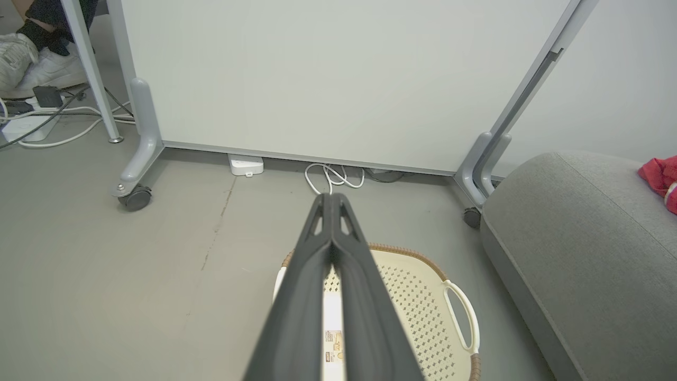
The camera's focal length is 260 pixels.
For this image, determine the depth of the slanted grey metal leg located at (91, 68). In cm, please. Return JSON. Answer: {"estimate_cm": 63.0}
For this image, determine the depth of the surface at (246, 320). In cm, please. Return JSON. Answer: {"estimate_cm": 46.5}
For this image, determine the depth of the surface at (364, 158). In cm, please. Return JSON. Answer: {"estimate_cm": 78.7}
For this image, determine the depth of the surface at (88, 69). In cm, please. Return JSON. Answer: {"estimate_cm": 62.9}
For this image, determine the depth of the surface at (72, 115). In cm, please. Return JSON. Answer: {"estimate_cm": 79.9}
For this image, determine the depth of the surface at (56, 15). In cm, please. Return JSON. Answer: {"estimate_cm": 78.0}
